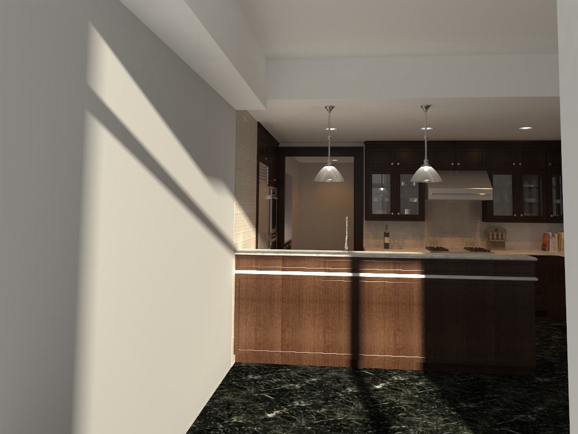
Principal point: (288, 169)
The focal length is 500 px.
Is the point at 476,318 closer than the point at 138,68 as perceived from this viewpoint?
No

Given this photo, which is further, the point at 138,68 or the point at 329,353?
the point at 329,353

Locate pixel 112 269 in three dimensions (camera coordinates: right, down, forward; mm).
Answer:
(-807, 454, 2280)

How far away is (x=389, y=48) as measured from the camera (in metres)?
4.60

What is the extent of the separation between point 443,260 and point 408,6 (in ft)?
7.86

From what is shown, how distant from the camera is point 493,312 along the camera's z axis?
4.65 m

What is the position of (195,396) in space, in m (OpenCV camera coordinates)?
(-0.67, 1.63, 3.59)

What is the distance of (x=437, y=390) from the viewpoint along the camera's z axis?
4.23 m

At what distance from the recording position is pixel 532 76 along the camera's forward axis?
469cm

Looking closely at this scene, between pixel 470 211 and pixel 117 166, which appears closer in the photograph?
pixel 117 166

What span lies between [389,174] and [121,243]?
595 centimetres

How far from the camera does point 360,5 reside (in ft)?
11.9

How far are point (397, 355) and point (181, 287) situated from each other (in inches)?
96.5

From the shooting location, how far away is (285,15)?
3825mm

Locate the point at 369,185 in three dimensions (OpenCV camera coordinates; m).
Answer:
(1.26, 0.25, 7.82)

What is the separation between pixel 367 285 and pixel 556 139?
4498 millimetres

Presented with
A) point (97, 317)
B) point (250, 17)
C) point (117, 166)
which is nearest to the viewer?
point (97, 317)

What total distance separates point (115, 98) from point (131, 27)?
410 millimetres

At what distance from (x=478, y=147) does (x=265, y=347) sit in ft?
15.5

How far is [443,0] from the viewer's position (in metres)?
3.51

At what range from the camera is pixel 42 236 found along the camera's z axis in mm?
1740

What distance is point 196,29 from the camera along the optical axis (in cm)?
271

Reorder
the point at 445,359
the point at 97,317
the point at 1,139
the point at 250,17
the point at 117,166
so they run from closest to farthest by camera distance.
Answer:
the point at 1,139 → the point at 97,317 → the point at 117,166 → the point at 250,17 → the point at 445,359
